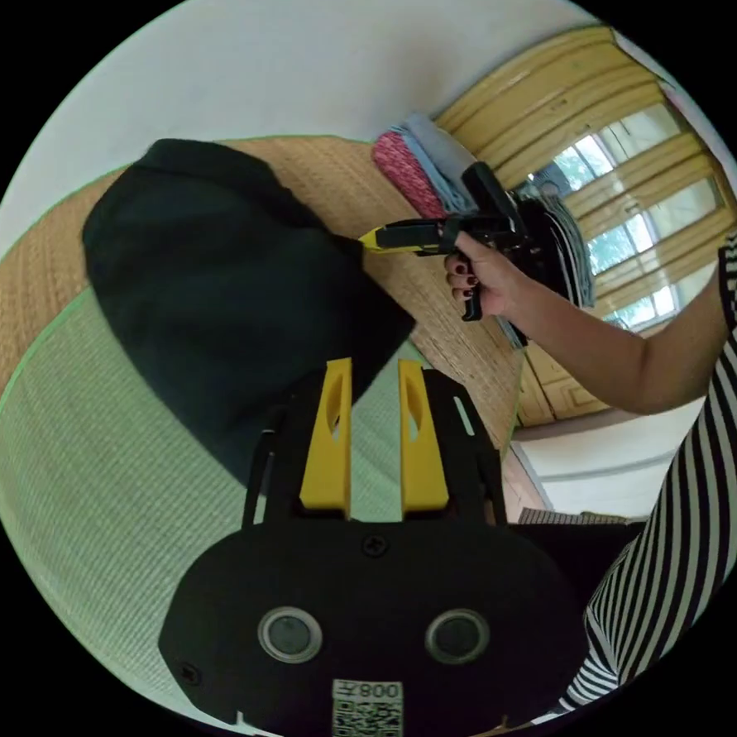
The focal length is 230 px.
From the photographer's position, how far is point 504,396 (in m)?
0.617

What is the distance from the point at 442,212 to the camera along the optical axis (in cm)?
62.8

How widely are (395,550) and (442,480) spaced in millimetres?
29

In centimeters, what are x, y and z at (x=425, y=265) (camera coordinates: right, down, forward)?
(15.7, -28.5, 59.9)

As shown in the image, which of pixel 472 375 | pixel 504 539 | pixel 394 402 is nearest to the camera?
pixel 504 539

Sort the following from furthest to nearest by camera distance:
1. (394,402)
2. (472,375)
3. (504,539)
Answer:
(472,375) > (394,402) > (504,539)

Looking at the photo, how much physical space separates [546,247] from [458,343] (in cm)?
50.5

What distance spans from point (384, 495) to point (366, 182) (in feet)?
2.684

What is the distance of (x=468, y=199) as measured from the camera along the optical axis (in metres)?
0.592

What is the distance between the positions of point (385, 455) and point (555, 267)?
805 mm

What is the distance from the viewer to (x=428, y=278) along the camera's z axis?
585 millimetres

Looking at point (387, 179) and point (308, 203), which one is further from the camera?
point (387, 179)

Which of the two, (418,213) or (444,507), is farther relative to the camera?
(418,213)

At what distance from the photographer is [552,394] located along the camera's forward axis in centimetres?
144.1

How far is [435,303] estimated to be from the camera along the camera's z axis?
22.30 inches

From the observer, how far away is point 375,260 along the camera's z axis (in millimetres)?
493

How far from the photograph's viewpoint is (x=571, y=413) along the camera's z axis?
4.648 ft

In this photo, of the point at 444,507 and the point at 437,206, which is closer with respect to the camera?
the point at 444,507

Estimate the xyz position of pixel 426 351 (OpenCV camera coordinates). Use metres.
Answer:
(0.124, -0.038, 0.489)

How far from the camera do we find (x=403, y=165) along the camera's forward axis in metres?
0.592

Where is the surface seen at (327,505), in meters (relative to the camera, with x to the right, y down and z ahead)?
(-0.012, 0.041, 0.062)

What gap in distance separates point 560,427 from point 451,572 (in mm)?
2215
